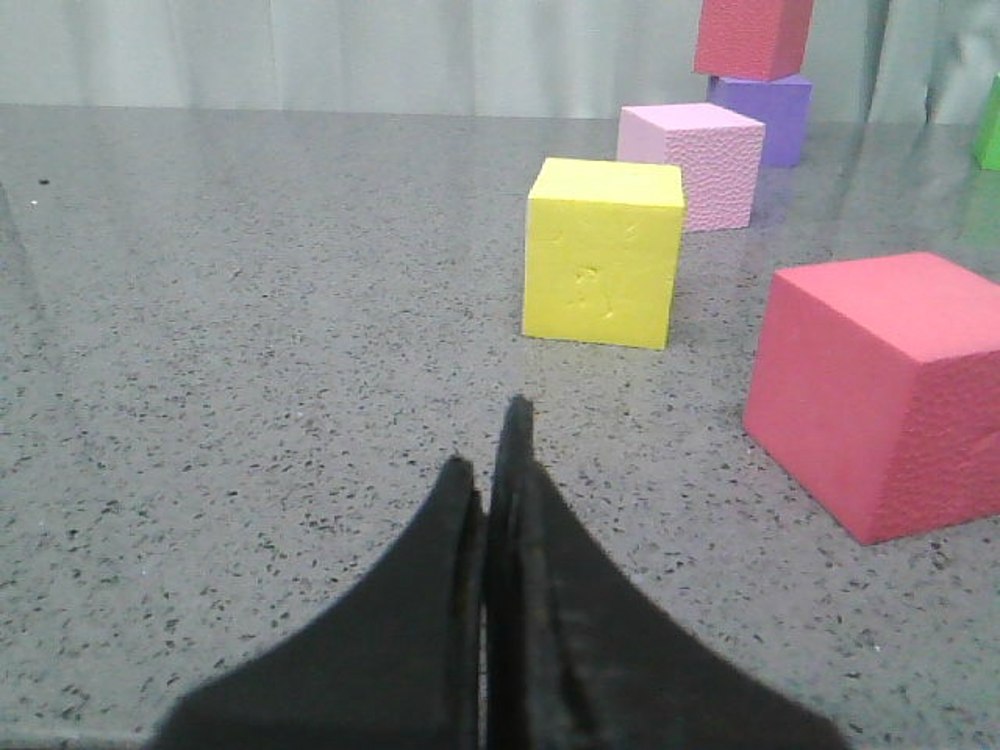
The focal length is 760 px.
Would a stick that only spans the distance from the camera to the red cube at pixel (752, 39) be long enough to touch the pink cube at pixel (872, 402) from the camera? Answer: Yes.
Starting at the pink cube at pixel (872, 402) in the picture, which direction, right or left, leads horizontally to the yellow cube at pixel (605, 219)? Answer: Left.
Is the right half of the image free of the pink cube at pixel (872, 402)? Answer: No.
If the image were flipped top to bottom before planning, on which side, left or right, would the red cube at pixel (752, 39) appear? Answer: Right.
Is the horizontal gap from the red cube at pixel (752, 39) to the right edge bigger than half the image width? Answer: No.
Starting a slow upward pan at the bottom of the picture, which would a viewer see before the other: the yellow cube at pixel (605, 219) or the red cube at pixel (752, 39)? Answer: The yellow cube.
